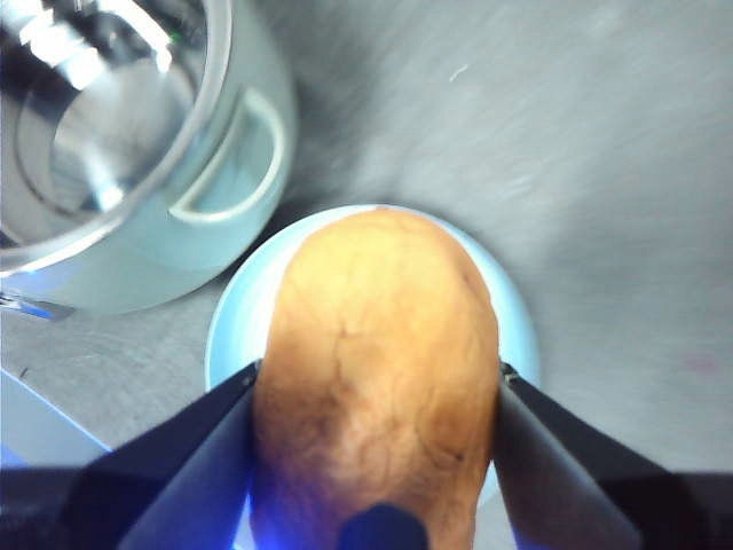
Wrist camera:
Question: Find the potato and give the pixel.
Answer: <378, 367>

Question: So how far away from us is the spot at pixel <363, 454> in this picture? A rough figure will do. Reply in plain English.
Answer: The camera sees the spot at pixel <363, 454> at a depth of 9 centimeters.

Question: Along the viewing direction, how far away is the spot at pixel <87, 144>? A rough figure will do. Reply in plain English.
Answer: The spot at pixel <87, 144> appears at a camera distance of 37 centimeters.

